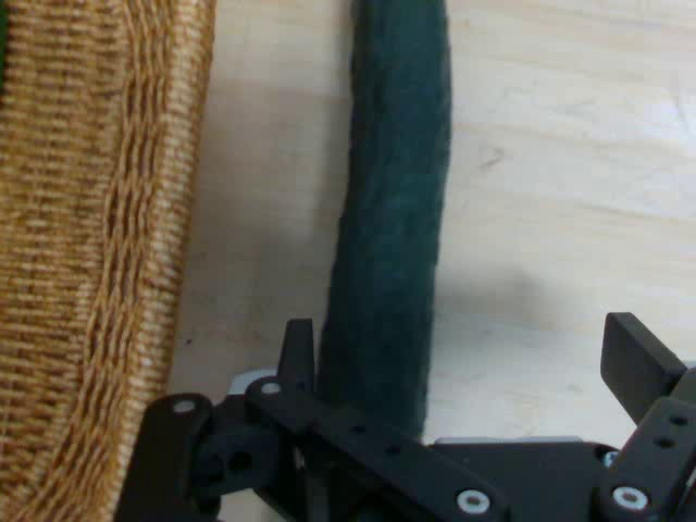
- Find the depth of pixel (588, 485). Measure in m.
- ~0.105 m
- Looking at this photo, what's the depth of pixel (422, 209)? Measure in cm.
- ~23.0 cm
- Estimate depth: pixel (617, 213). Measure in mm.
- ~243 mm
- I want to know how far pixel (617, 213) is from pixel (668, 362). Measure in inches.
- ~4.2 in
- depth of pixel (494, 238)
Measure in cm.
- ~24.2 cm
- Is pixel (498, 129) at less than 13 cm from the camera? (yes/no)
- No
